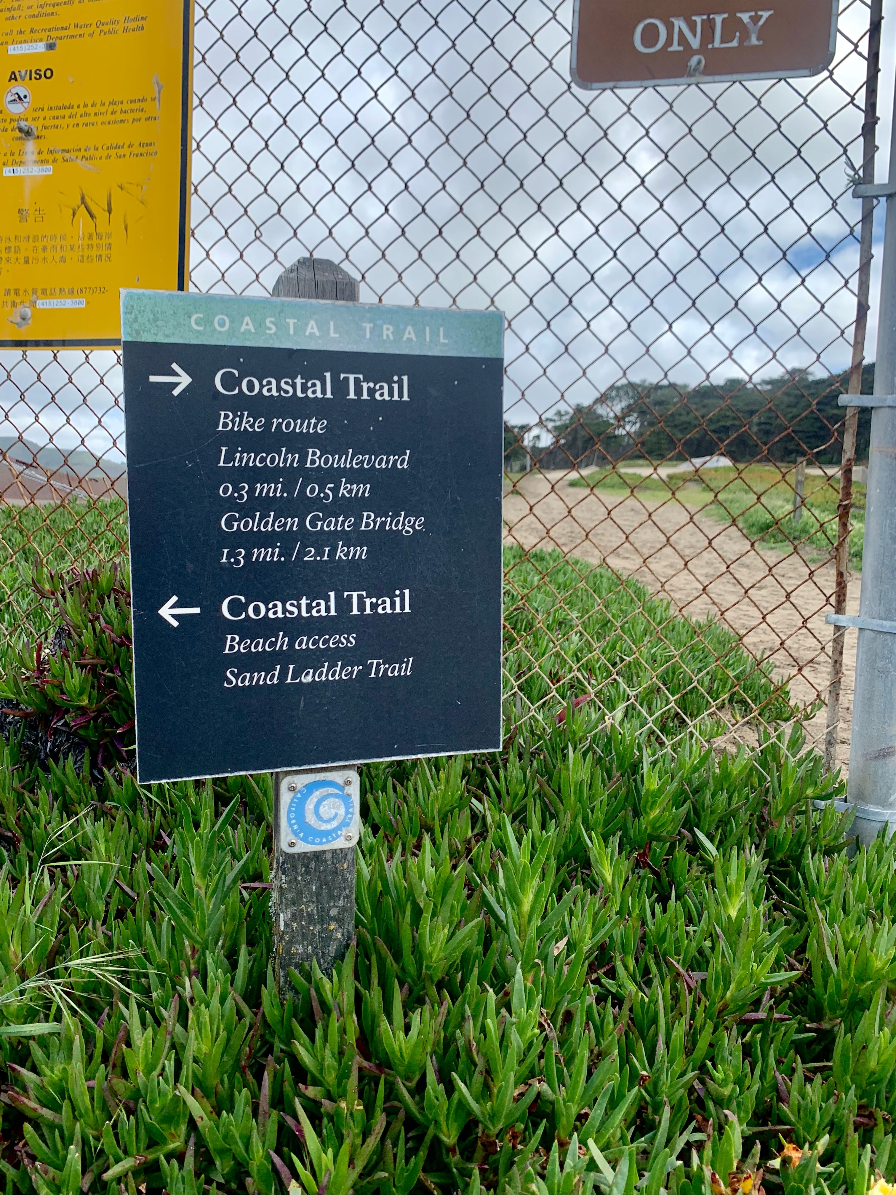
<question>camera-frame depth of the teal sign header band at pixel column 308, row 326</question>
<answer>1.28 metres</answer>
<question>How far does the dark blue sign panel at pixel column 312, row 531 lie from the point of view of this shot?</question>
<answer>1.29 metres</answer>
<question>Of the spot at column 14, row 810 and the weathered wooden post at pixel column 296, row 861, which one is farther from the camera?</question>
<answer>the spot at column 14, row 810</answer>
